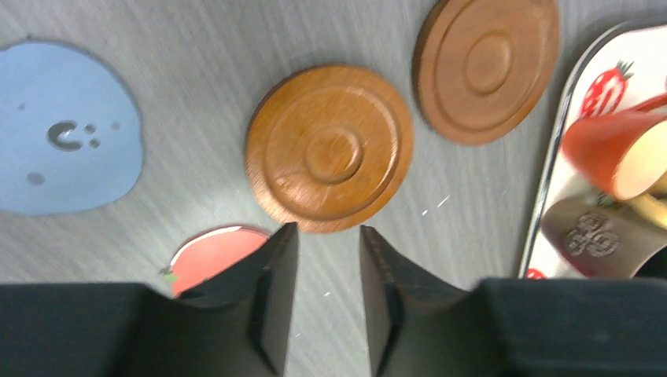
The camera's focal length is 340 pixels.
The camera sees the rimmed brown coaster at (329, 141) at a depth of 21.0cm.
Relative to the gripper, the smiley coaster at (70, 121) is on the left.
Along the tool axis, the smiley coaster at (70, 121) sits beyond the tool tip by 5.0cm.
